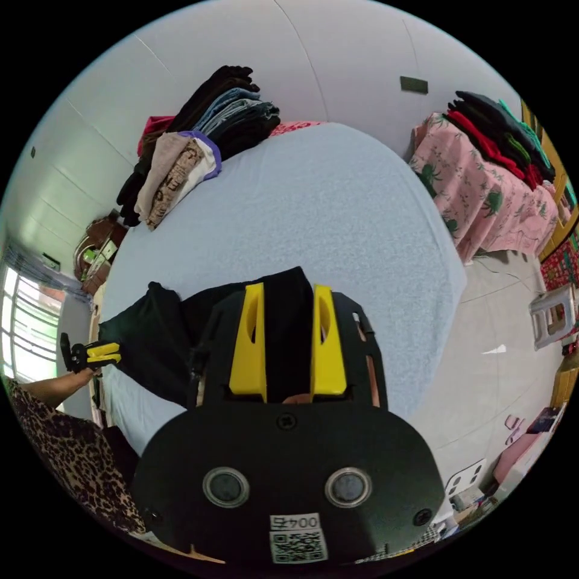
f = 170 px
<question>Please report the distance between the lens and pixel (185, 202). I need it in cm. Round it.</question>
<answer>Roughly 48 cm.</answer>
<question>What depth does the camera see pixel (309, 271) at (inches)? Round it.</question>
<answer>Roughly 9 in.</answer>
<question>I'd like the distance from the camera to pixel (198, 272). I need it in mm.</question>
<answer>Roughly 312 mm.</answer>
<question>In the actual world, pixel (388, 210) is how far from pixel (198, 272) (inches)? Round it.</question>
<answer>Roughly 14 in.</answer>
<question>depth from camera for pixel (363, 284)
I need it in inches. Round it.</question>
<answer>Roughly 8 in.</answer>
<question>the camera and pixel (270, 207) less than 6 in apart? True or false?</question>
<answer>False.</answer>
